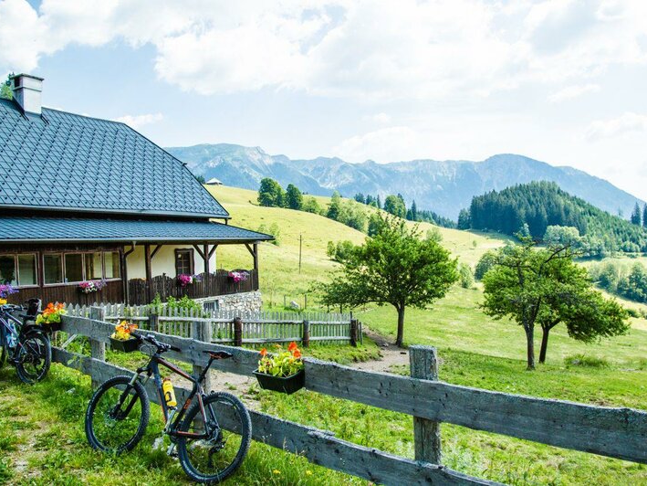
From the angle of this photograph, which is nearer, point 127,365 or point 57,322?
point 57,322

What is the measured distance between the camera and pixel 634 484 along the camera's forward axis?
8.63m

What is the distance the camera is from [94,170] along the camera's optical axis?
1142 inches

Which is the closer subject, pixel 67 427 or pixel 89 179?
pixel 67 427

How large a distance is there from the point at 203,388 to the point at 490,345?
34.4 m

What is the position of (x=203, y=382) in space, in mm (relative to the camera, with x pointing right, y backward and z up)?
(-1375, -6085, -1605)

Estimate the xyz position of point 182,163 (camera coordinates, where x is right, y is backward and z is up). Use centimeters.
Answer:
(-913, -3449, 513)

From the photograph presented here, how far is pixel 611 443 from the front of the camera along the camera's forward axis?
328cm

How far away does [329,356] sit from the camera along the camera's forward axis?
20.4 meters

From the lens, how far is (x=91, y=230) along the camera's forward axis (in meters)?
24.0

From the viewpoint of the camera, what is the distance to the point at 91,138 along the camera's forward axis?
31.4m

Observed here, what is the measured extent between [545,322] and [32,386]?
27.2 metres

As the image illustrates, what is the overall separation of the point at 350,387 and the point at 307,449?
2.35ft

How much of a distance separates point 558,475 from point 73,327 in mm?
8758

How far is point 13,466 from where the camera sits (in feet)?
19.4

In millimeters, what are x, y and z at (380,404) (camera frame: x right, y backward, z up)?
(517, -4645, -1458)

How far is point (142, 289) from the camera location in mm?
25617

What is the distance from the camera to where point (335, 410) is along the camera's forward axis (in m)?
10.6

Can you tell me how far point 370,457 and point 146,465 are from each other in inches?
104

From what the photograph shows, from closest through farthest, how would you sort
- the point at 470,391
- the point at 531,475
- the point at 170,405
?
the point at 470,391
the point at 170,405
the point at 531,475

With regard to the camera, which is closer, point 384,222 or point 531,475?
point 531,475

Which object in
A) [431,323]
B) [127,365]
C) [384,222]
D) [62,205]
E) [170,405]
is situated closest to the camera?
[170,405]

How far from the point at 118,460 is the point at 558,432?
15.0 ft
